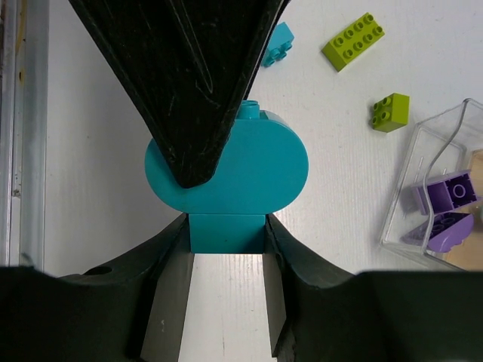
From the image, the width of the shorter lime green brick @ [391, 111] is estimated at 0.036 metres.
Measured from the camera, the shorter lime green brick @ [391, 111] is 0.304 metres away.
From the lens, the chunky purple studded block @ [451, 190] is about 0.293 metres away.
